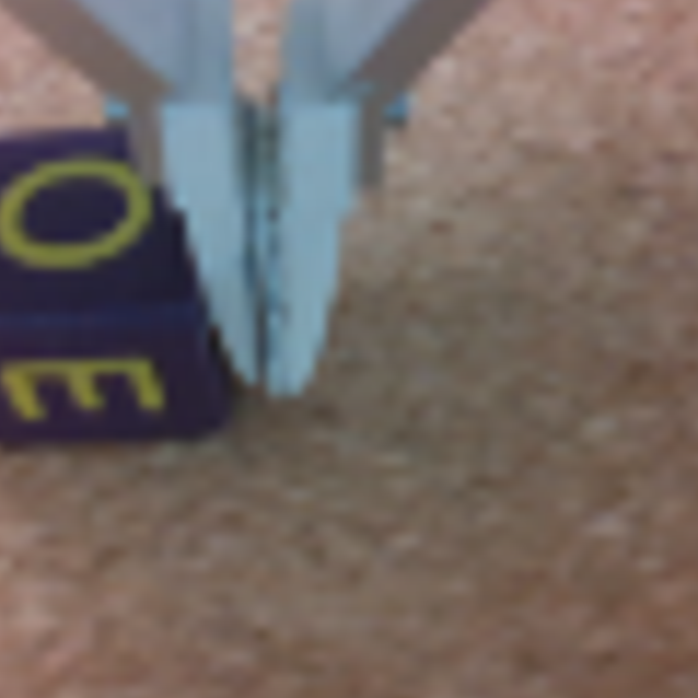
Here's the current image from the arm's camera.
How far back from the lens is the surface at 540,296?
About 7.9 inches
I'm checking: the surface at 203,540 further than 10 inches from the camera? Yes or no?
No
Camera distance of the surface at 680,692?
About 6.5 inches
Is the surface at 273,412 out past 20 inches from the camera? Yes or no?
No
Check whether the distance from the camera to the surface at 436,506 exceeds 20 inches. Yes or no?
No
